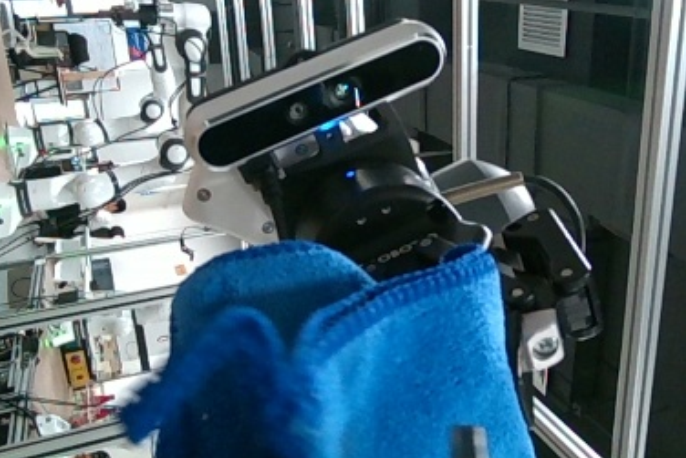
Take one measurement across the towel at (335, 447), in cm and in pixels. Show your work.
Physical size ≈ 8.5 cm
Opposite edges: (157, 447), (530, 447)
Apparent size = 530 − 157 = 373 px
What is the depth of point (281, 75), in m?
0.27
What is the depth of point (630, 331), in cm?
117.5
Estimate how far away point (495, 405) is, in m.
0.17
